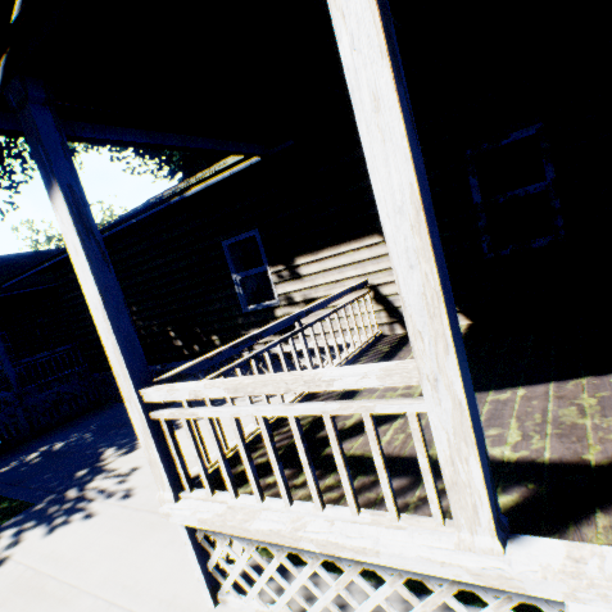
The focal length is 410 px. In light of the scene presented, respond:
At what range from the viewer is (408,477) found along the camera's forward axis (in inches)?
116

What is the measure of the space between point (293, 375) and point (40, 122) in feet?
8.55

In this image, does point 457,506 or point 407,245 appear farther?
point 457,506

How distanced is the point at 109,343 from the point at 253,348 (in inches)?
237

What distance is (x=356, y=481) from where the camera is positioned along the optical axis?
3069 mm

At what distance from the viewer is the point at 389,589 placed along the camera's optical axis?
248 centimetres

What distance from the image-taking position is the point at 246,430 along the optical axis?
4.38m

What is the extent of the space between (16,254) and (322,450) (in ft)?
69.7

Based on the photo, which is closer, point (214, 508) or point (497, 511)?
point (497, 511)

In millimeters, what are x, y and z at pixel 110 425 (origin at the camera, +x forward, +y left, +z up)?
(10365, 5077, -3129)

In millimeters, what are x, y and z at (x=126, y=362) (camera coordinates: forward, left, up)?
(3212, 1432, -459)

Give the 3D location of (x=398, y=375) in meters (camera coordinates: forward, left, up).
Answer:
(2.08, -0.47, -0.36)

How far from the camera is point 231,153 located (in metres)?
5.75

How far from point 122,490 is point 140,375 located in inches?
164

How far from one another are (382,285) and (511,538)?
18.0 feet

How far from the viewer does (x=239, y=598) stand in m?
3.38

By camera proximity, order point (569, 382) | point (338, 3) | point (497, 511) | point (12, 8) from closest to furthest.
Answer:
point (338, 3) → point (497, 511) → point (12, 8) → point (569, 382)

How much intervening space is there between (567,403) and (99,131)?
16.0 ft

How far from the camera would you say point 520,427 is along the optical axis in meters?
3.21

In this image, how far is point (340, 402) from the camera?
7.79ft

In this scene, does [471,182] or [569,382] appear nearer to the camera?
[569,382]

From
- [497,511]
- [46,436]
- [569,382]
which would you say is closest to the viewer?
[497,511]

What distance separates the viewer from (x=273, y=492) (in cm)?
323
